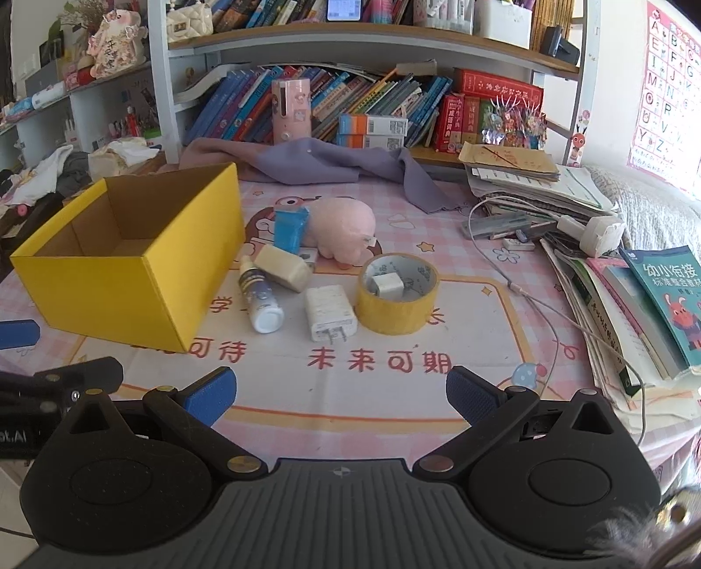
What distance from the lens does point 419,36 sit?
0.49 metres

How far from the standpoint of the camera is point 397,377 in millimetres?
284

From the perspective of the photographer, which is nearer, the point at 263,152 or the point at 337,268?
the point at 337,268

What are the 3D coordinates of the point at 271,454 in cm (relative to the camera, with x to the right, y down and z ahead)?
(-5.3, 12.6, 22.6)

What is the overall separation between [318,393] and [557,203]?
47.7 cm

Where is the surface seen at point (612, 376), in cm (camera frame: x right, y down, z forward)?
(28.5, 8.9, 24.5)

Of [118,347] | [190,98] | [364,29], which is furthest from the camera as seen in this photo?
[190,98]

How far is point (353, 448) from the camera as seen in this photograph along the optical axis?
9.12 inches

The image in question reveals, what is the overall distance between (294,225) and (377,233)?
5.52 inches

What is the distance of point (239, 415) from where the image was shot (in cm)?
25.1

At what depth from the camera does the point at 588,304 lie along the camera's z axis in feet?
1.10

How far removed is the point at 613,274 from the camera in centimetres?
30.6

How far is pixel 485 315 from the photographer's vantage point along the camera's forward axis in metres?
0.34

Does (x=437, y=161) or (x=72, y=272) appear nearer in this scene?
(x=72, y=272)

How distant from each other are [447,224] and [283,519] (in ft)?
1.67

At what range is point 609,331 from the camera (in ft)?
0.93

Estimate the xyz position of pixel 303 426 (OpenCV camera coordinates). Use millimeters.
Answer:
(-29, 108, 246)

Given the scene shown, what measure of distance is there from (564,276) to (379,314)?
28.2 cm

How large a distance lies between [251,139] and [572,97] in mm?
807

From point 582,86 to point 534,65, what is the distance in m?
0.15

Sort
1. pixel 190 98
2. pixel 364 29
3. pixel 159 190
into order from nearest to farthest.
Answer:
pixel 159 190 < pixel 364 29 < pixel 190 98

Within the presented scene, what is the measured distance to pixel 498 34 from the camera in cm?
42.7

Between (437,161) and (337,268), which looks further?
(437,161)
